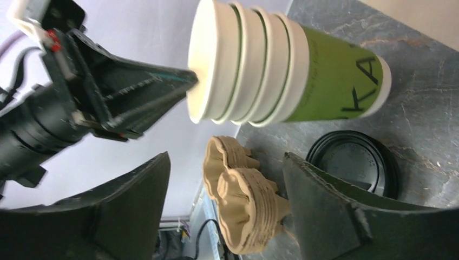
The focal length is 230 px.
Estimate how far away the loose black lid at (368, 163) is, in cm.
21.2
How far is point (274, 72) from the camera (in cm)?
14.3
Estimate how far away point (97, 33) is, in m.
0.416
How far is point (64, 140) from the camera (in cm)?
21.2
